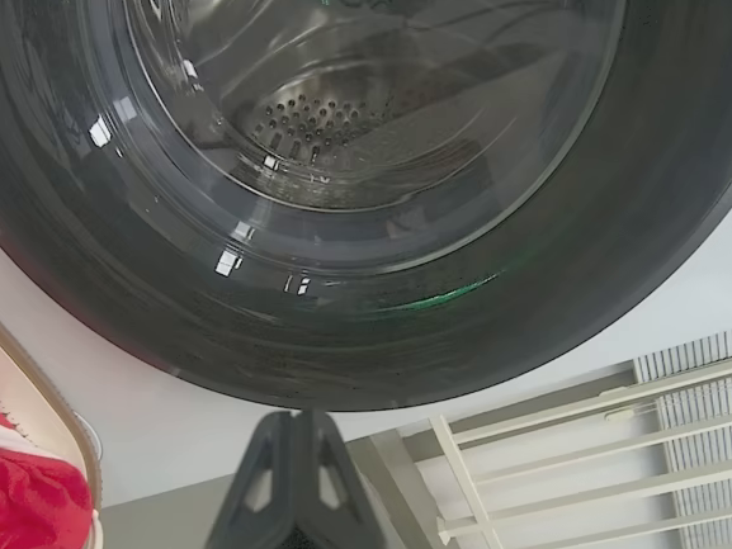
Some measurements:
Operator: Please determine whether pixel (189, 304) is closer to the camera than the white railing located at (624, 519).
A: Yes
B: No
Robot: A
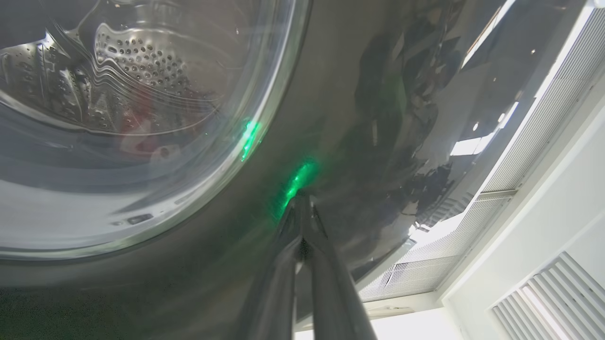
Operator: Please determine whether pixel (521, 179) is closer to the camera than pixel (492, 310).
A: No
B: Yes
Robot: B
